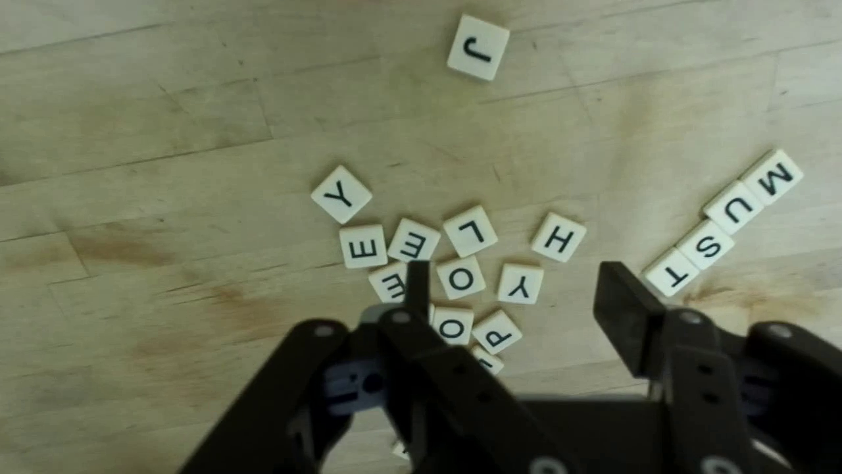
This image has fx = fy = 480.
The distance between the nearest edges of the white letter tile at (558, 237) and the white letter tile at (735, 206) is 0.05 m.
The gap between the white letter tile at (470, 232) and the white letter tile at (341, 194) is 0.03 m.
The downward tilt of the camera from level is 65°.
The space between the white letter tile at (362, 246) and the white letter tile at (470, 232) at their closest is 0.03 m.
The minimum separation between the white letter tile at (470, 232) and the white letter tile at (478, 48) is 0.05 m.
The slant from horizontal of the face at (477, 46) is 2°.
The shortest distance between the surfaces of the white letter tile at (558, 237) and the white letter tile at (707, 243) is 0.04 m.
